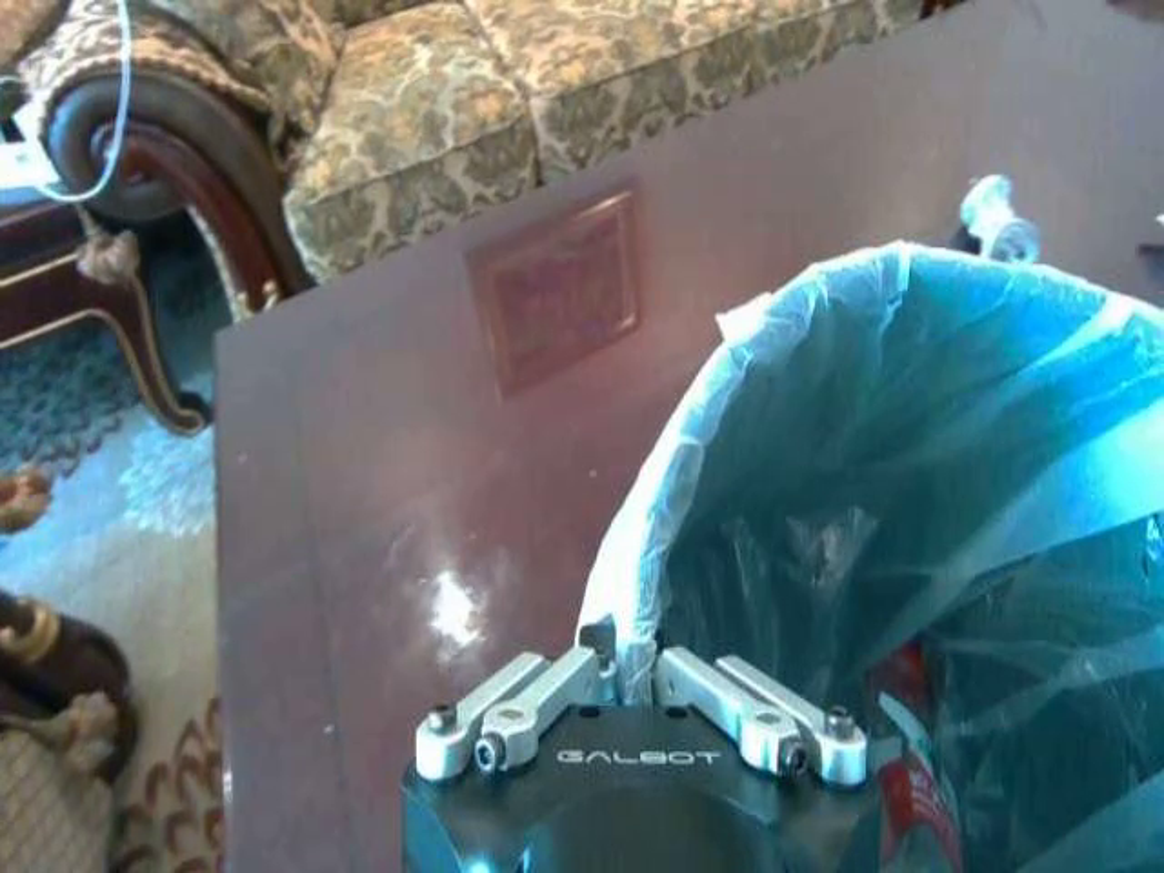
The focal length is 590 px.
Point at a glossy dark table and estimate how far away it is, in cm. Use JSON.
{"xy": [362, 493], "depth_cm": 64.7}
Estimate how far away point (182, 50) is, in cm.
105.6
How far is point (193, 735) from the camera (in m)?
1.07
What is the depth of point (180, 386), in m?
1.40
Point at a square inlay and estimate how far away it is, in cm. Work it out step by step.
Location: (555, 290)
Opposite edges: (484, 326), (636, 261)
Apparent span = √((636 − 484)² + (326 − 261)²) = 165 px
Real span ≈ 22.0 cm
Depth = focal length × real span ÷ apparent span = 590 × 22.0 ÷ 165 = 78.7 cm
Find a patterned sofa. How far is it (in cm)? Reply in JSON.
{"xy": [473, 111], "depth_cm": 121.9}
